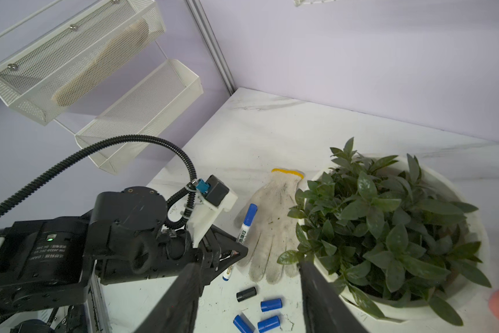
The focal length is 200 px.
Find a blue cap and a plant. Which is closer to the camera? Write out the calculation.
Blue cap: pixel (268, 305), depth ≈ 31.9 cm
Plant: pixel (382, 226), depth ≈ 15.9 cm
Compare the depths: 15.9 < 31.9
Closer to the camera: plant
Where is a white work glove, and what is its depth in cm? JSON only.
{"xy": [272, 236], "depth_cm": 38.5}
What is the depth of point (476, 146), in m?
0.341
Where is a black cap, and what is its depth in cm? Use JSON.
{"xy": [249, 293], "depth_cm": 34.1}
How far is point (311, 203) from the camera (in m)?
0.218
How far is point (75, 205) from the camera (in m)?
0.572
